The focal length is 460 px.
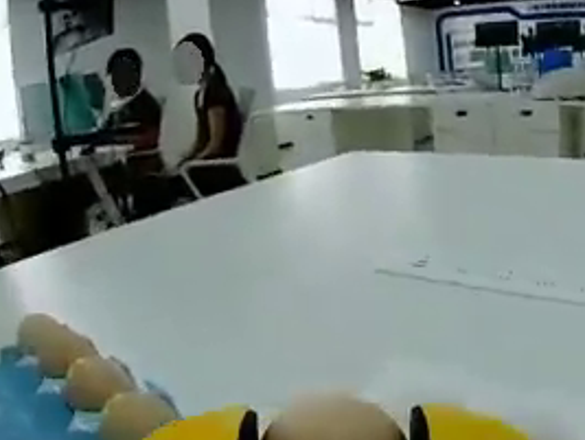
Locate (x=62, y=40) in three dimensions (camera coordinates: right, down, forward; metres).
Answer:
(-0.970, -0.722, 1.646)

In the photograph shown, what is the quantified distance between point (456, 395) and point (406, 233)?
336 mm

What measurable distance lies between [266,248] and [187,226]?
183 millimetres

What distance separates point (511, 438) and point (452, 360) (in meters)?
0.218

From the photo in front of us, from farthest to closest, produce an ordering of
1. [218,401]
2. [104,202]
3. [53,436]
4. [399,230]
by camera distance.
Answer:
[104,202]
[399,230]
[218,401]
[53,436]

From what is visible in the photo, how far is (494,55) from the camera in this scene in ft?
16.646

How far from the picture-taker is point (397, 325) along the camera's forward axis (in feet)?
1.119

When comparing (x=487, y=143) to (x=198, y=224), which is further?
(x=487, y=143)

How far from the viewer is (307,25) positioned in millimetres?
5581

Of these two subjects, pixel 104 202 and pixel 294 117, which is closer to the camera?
pixel 104 202

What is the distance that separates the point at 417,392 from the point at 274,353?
132mm

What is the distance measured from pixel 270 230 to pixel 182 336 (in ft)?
0.862

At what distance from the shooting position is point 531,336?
0.954ft

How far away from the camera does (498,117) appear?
7.666 ft

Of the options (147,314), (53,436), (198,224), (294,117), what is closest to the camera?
(53,436)

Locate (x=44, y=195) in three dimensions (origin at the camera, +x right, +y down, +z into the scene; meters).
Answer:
(-1.205, -0.101, 2.018)

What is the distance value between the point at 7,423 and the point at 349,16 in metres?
6.255

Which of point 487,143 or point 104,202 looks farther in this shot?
point 487,143

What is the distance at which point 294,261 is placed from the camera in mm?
499

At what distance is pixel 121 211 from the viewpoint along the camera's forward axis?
219.7cm

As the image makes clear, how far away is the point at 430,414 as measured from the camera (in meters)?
0.098

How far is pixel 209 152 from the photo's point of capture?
7.169ft

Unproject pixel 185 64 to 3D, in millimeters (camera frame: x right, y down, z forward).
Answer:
(-557, -782, 2220)
